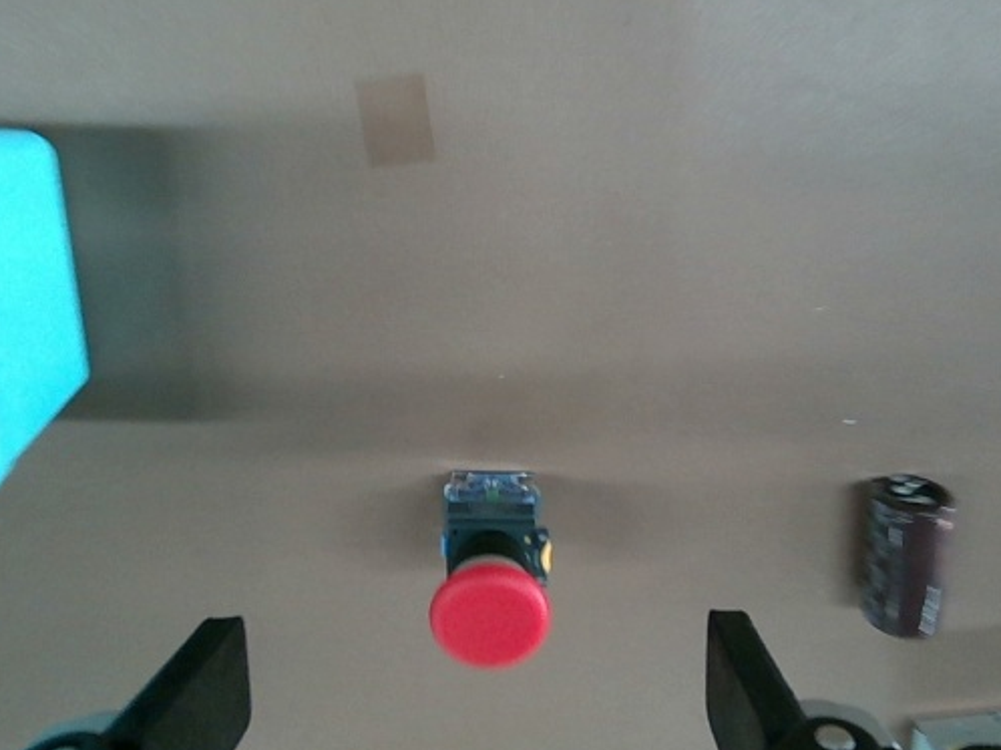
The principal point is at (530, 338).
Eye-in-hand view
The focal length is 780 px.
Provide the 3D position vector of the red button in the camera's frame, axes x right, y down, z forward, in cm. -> (-1.3, 8.7, 24.8)
